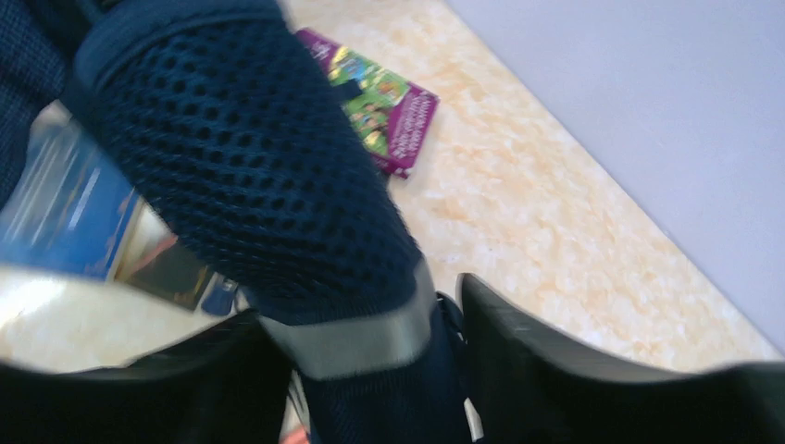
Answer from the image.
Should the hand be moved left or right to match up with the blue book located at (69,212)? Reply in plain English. That's left.
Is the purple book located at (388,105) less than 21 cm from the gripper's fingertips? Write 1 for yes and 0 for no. 0
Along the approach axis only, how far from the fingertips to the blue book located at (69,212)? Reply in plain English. Looks like 16.5 cm.
